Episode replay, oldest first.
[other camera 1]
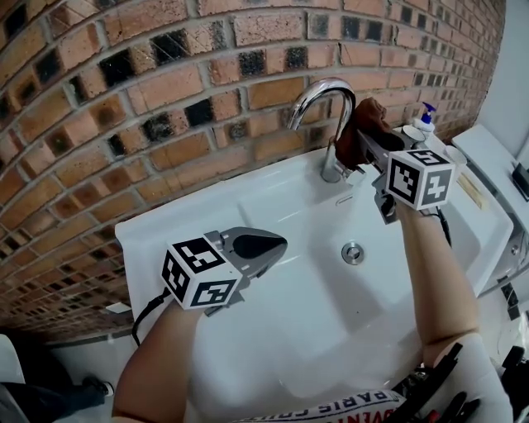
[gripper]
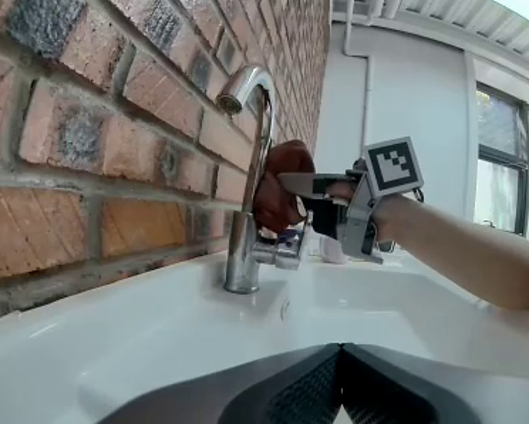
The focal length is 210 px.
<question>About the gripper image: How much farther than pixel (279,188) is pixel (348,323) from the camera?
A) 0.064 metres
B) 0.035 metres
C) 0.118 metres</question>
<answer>C)</answer>
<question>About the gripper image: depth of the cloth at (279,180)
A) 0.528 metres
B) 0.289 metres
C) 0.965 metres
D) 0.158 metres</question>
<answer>B)</answer>
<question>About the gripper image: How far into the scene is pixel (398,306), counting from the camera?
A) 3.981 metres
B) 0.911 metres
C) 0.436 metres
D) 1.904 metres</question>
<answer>C)</answer>
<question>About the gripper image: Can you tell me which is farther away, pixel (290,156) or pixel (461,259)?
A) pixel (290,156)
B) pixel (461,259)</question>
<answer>A)</answer>
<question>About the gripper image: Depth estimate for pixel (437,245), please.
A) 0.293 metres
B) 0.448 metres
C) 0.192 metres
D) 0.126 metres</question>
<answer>C)</answer>
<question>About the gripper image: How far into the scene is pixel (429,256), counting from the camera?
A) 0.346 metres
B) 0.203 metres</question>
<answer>B)</answer>
